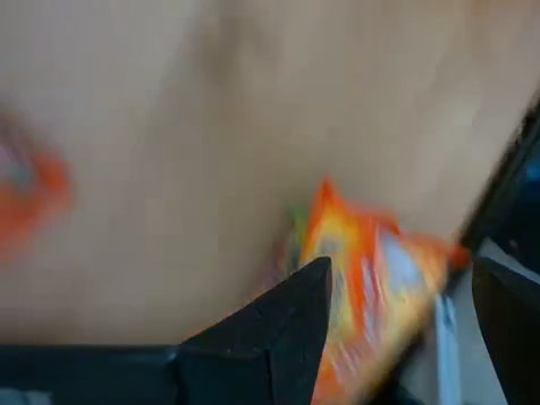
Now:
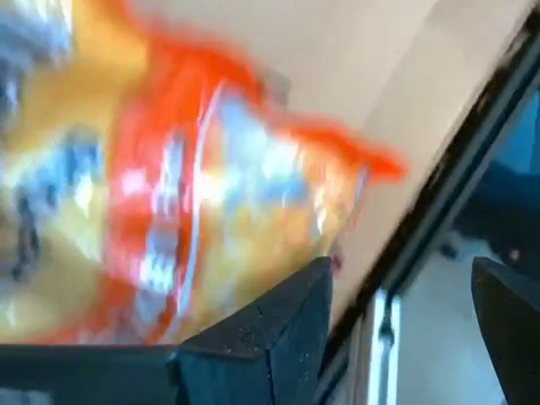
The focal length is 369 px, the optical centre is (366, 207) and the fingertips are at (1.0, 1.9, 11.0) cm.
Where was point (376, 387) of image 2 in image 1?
[445, 370]
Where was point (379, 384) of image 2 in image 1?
[447, 367]
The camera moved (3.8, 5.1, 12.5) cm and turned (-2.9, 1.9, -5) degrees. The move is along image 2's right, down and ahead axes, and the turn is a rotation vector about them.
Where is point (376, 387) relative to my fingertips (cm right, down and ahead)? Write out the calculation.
In image 1: (445, 370)
Lens distortion: small
Corrected for the turn = (445, 370) rotated by (2.9, -1.9, 5) degrees = (418, 353)
Parallax in x = 418 - 376 = 42 px
Pixels from centre = 418 - 366 = 52 px
Depth = (focal length * move right - pixels from centre * move ahead) / parallax = (369 * 3.8 - 52 * 12.5) / 42 = (1402.2 - 650) / 42 = 752.2 / 42 = 17.9 cm
Right of the camera = (x - centre x) * depth / focal length = (376 - 366) * 17.9 / 369 = 0.5 cm
Down from the camera = (y - centre y) * depth / focal length = (387 - 207) * 17.9 / 369 = 8.7 cm
From the fingertips = (right, down, depth) - fingertips = (0.5, 8.7, 17.9) - (1.0, 1.9, 11.0) = (-0.5, 6.8, 6.9) cm
If I closed now, would that point be between the fingertips? no
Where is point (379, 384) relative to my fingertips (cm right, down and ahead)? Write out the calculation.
In image 1: (447, 367)
Lens distortion: small
Corrected for the turn = (447, 367) rotated by (2.9, -1.9, 5) degrees = (420, 350)
Parallax in x = 420 - 379 = 41 px
Pixels from centre = 420 - 366 = 54 px
Depth = (focal length * move right - pixels from centre * move ahead) / parallax = (369 * 3.8 - 54 * 12.5) / 41 = (1402.2 - 675) / 41 = 727.2 / 41 = 17.7 cm
Right of the camera = (x - centre x) * depth / focal length = (379 - 366) * 17.7 / 369 = 0.6 cm
Down from the camera = (y - centre y) * depth / focal length = (384 - 207) * 17.7 / 369 = 8.5 cm
From the fingertips = (right, down, depth) - fingertips = (0.6, 8.5, 17.7) - (1.0, 1.9, 11.0) = (-0.4, 6.6, 6.7) cm
If I closed now, would that point be between the fingertips? no
